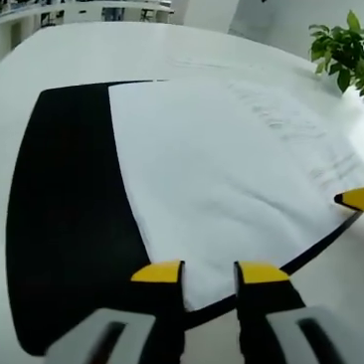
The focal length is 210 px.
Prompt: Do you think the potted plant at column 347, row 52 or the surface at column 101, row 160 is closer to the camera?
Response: the surface at column 101, row 160

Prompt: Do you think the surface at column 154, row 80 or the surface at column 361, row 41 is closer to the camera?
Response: the surface at column 154, row 80

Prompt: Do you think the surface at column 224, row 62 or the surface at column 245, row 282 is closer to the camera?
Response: the surface at column 245, row 282

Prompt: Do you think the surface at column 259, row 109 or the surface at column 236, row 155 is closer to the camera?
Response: the surface at column 236, row 155

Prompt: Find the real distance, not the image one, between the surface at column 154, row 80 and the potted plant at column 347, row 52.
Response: ~784 millimetres

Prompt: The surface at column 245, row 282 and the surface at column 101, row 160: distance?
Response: ~157 millimetres

